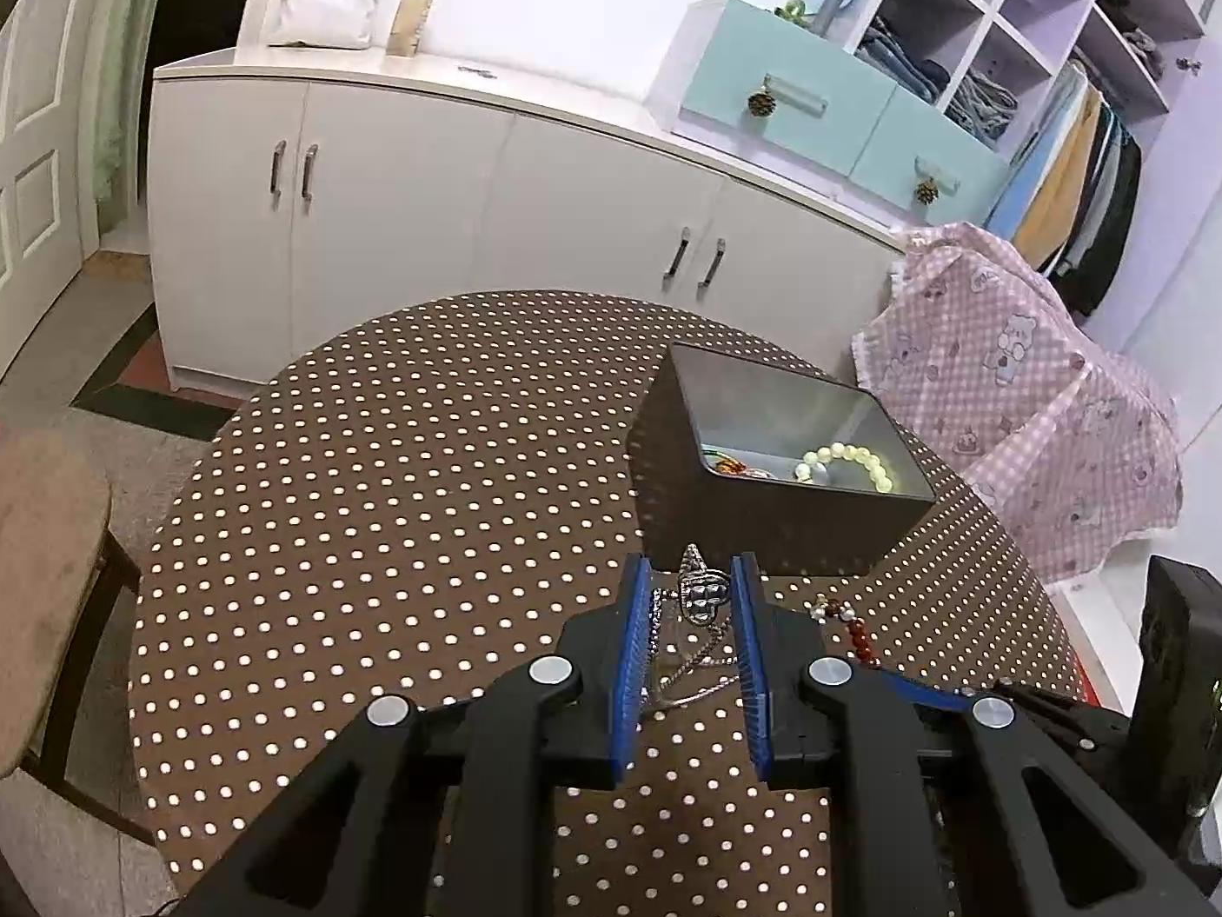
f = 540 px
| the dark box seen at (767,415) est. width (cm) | 11.2 |
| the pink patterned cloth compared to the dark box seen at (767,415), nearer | dark box |
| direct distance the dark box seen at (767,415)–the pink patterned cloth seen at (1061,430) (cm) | 67.3 |
